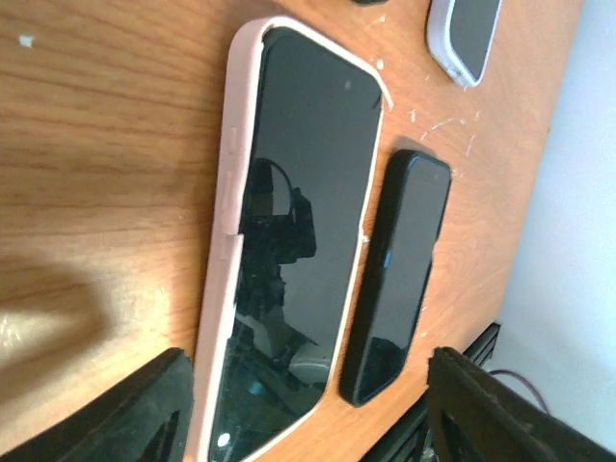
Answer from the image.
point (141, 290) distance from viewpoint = 10.2 cm.
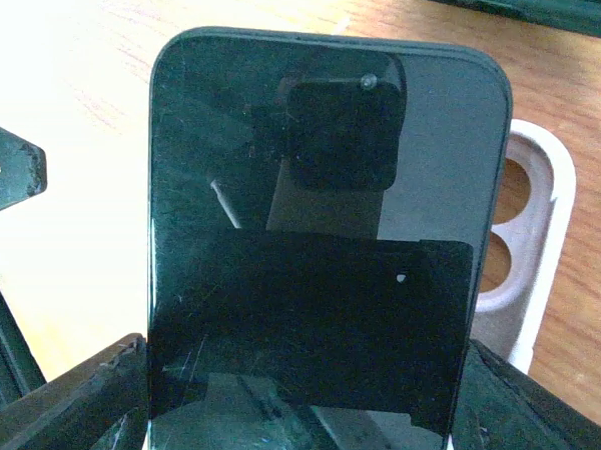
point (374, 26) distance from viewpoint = 11.4 cm.
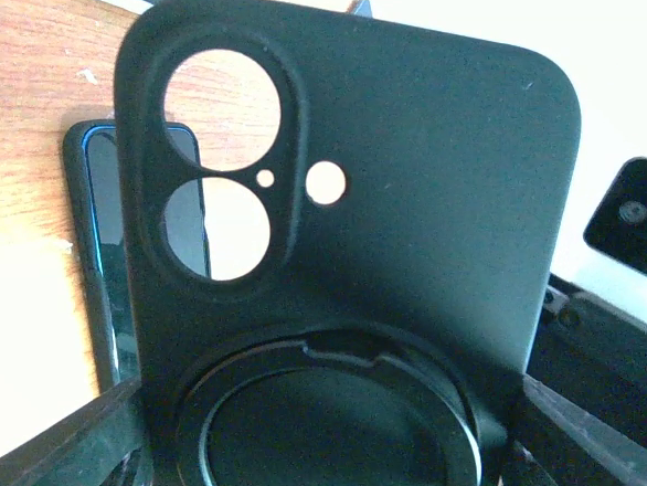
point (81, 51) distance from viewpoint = 18.4 cm.
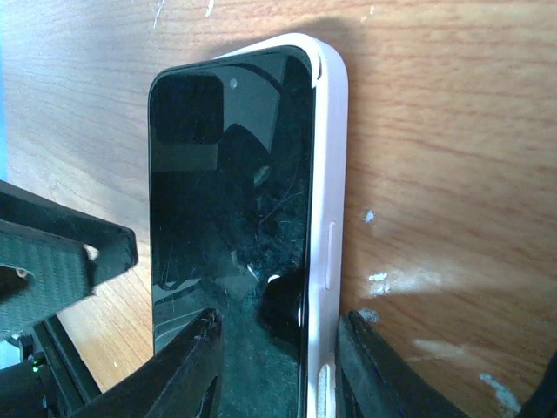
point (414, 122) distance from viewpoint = 7.9 cm.
